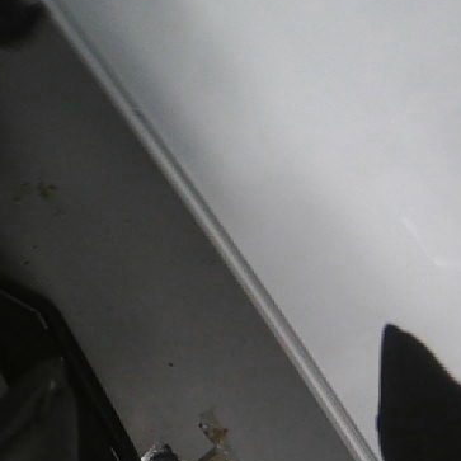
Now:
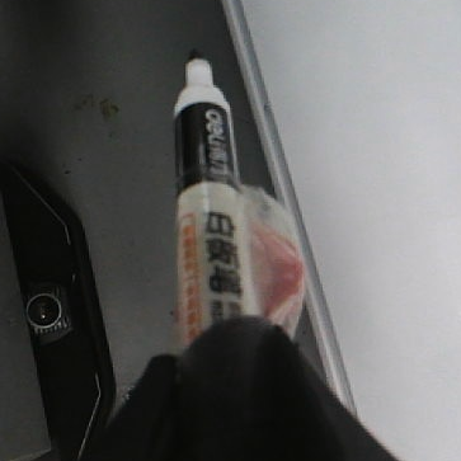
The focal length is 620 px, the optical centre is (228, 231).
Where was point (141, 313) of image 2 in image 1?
[141, 372]
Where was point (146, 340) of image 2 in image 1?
[155, 398]
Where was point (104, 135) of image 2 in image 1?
[50, 215]
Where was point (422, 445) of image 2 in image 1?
hidden
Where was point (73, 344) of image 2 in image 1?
[79, 424]
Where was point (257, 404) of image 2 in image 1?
on the gripper
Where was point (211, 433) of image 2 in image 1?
on the gripper
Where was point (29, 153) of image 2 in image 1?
out of view
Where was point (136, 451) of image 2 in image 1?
on the gripper
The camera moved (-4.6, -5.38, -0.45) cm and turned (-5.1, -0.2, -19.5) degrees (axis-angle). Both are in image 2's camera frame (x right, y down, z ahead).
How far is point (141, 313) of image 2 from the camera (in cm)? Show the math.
Same point in image 1: (141, 372)
Lens distortion: small
With the camera's turn undone = (141, 372) rotated by (5.1, 0.2, 19.5) degrees = (112, 280)
Shift in y = 280 − 313 = -33 px
Pixels from centre = 280 − 231 = 49 px
Depth = (focal length × move down − pixels from centre × move ahead) / shift = (620 × (-5.38) − 49 × (-0.45)) / (-33) = (-3335.6 − (-22.05)) / (-33) = -3313.55 / (-33) = 100.4 cm
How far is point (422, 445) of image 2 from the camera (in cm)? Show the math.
Same point in image 1: hidden, so can't triangulate
Estimated depth ≈ 37.5 cm
